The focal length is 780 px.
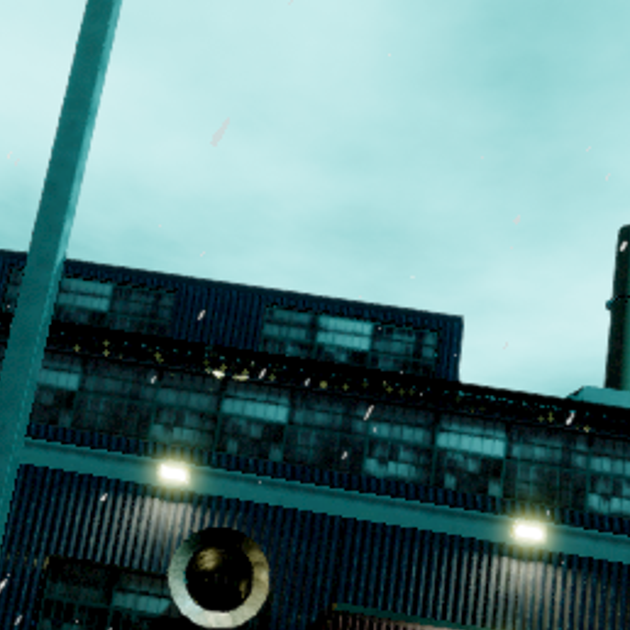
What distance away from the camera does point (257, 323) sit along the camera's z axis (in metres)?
17.9

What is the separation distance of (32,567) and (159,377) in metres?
4.13

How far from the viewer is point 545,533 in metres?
13.8

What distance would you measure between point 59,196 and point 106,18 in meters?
1.27

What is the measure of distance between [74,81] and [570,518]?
11769 mm

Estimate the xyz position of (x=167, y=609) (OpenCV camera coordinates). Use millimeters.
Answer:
(-2521, 5067, 12603)

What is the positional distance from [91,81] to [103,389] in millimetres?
9654

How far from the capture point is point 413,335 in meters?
18.4

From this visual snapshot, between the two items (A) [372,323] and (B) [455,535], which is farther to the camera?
(A) [372,323]

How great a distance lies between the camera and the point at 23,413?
4.24 metres

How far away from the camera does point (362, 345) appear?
18.1 meters

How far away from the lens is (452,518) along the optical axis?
539 inches

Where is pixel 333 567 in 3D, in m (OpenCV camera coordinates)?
(0.31, 4.37, 13.10)

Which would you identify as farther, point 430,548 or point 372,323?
point 372,323

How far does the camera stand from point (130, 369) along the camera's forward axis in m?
14.2

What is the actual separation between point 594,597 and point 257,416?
6482 millimetres

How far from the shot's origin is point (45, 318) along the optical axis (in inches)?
177

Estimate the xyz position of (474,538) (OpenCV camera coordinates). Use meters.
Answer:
(2.71, 3.91, 13.60)

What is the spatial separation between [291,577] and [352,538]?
1.26m

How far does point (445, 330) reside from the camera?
18.3 metres
